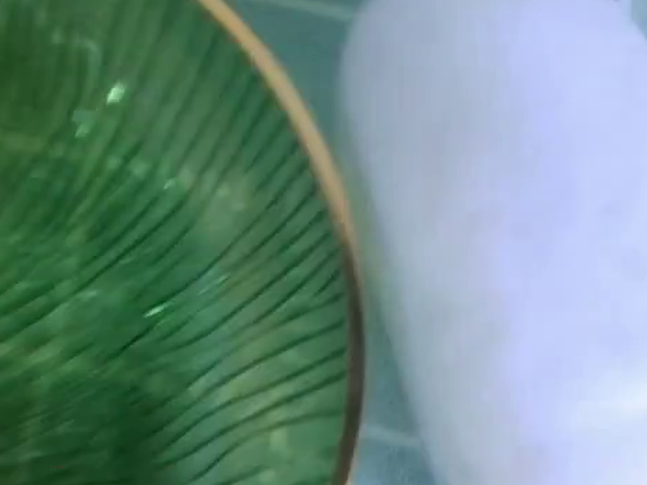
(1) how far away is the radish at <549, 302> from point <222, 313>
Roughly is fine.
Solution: It's about 6 cm.
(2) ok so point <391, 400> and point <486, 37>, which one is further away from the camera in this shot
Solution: That's point <391, 400>.
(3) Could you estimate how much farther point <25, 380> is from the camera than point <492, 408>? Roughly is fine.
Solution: It's 3 cm farther away.
